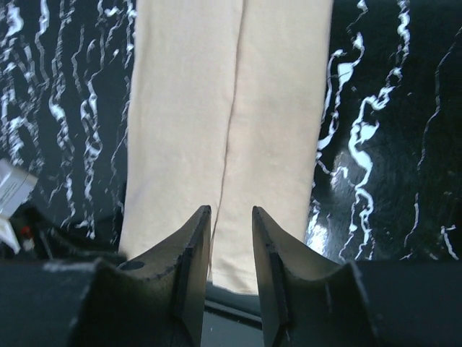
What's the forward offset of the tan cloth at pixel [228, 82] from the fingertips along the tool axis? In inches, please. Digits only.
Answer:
7.6
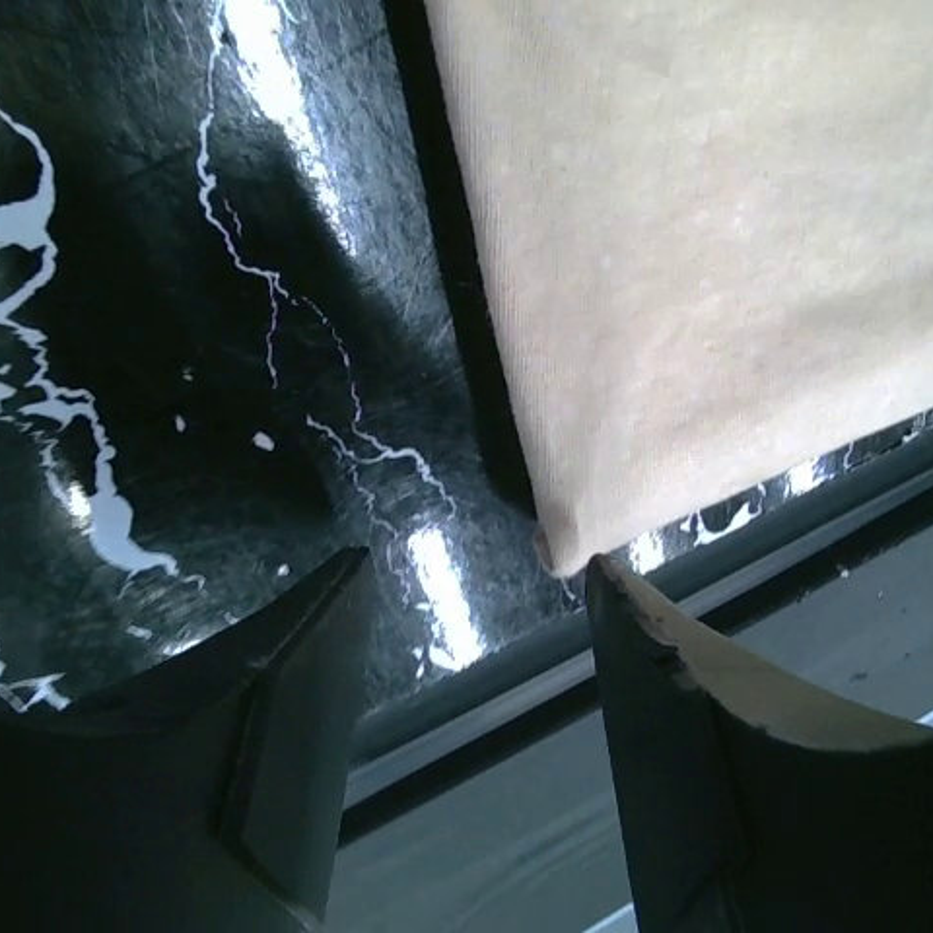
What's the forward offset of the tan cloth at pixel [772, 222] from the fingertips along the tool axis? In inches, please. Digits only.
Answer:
2.3
